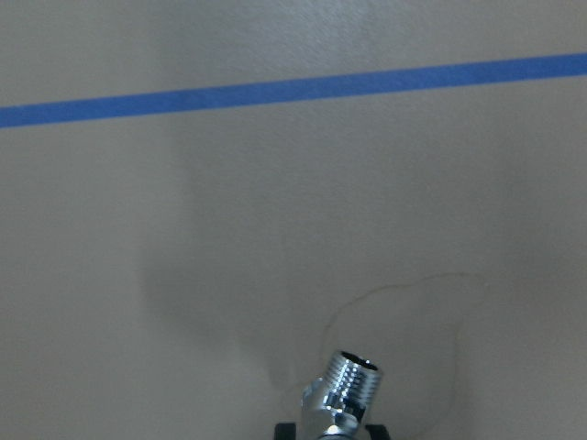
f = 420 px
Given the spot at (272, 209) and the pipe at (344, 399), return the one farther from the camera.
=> The spot at (272, 209)
